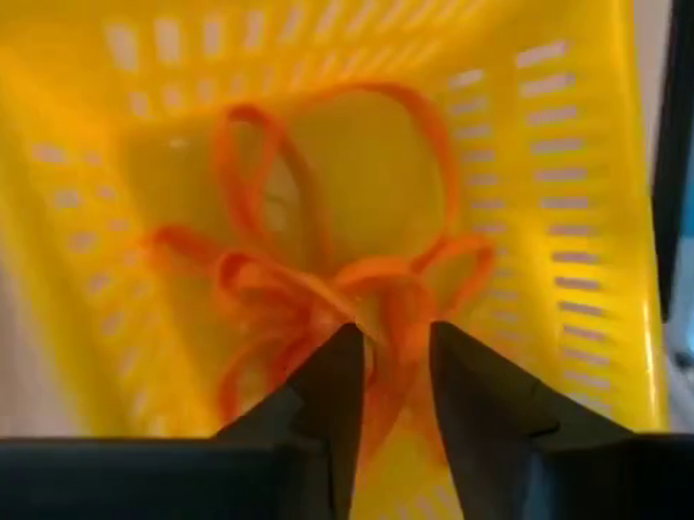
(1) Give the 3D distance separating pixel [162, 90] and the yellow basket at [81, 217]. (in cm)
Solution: About 3.1 centimeters, straight-line.
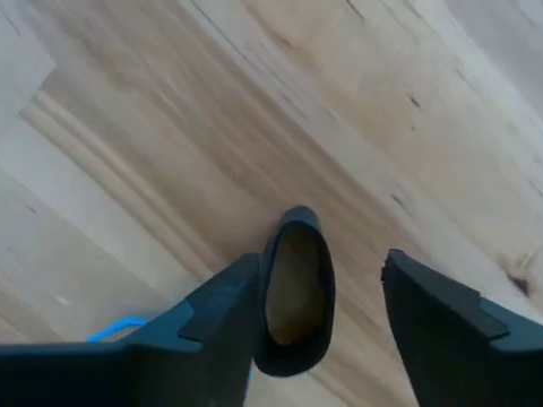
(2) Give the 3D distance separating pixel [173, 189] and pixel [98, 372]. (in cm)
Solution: About 9.2 centimeters, straight-line.
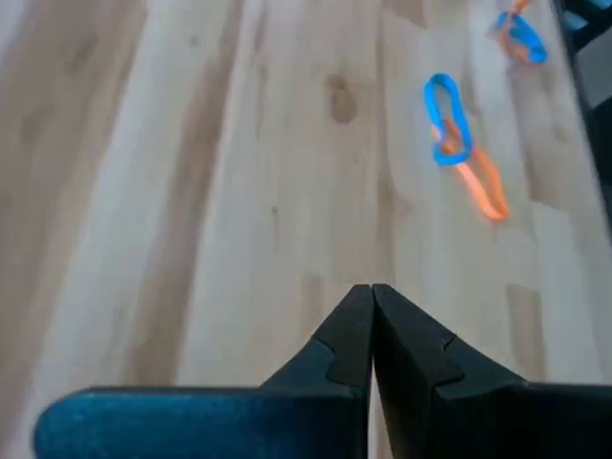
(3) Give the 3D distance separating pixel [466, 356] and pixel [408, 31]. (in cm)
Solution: About 28.5 centimeters, straight-line.
